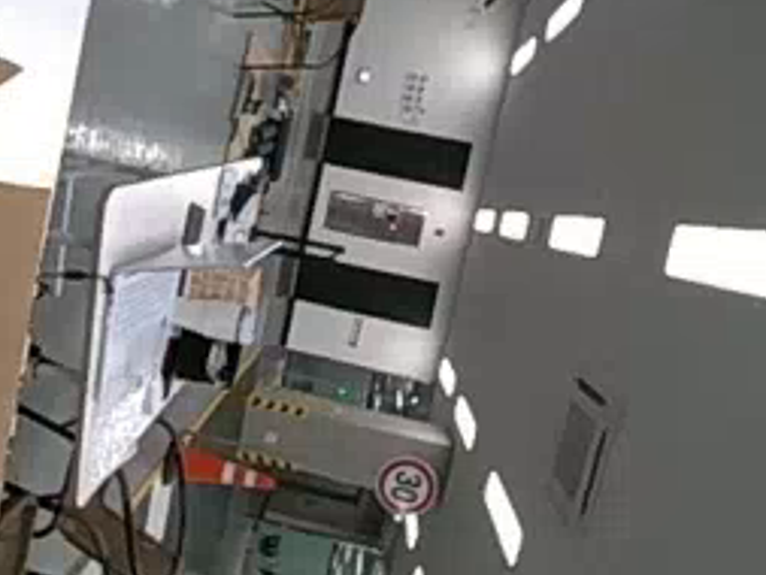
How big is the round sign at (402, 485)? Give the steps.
Physical size: about 45.3 cm
Endpoints: (376, 485), (437, 485)
Size in the image = 437 - 376 = 61 px
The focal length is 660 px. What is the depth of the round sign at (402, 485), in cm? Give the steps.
Distance from the camera = focal length * physical size / size in the image = 660 * 45.3 / 61 = 490.1 cm
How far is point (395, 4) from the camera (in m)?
10.007
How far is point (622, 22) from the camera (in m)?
5.291
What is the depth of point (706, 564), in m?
2.592
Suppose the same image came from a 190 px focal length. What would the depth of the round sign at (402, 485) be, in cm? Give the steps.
Distance from the camera = focal length * physical size / size in the image = 190 * 45.3 / 61 = 141.1 cm
